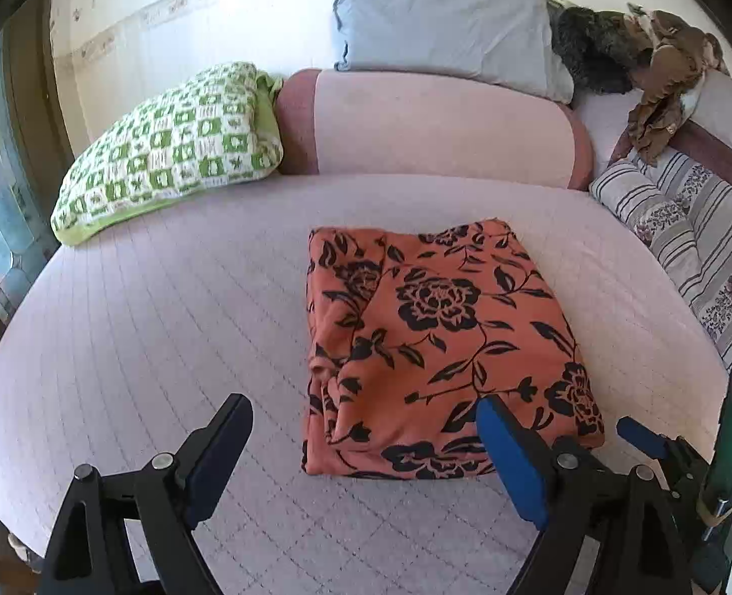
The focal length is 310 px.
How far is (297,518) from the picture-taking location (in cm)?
17.1

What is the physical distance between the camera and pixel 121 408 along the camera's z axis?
0.218 metres

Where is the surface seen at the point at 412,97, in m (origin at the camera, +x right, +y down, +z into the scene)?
(0.102, -0.443, 0.574)

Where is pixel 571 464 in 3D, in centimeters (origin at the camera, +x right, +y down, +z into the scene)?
(5.8, 4.6, 6.3)

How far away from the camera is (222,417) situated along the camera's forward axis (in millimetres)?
88

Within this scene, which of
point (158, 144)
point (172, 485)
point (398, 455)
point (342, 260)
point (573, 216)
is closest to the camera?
point (172, 485)

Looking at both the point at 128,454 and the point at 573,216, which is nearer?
the point at 128,454

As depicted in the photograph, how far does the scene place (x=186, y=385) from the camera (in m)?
0.246

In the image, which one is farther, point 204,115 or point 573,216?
point 573,216

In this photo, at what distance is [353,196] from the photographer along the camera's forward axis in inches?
19.79

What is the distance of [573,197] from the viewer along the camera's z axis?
59.1 cm

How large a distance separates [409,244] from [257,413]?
0.233 meters

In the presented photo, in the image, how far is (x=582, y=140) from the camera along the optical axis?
1.917 feet

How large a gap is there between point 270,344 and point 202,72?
69.9 cm

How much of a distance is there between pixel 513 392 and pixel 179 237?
0.486m

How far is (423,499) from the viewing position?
18.5 cm

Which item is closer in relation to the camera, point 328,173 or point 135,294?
point 135,294

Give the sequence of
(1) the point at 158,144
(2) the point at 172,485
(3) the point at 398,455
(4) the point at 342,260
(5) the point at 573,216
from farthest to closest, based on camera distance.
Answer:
(5) the point at 573,216, (1) the point at 158,144, (4) the point at 342,260, (3) the point at 398,455, (2) the point at 172,485

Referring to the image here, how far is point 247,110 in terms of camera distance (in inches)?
18.53

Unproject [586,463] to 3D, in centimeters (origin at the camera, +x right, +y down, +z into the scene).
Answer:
(6.3, 4.6, 6.1)

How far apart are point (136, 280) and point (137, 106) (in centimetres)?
45.6

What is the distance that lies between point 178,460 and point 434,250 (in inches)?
12.18

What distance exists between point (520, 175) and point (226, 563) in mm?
820
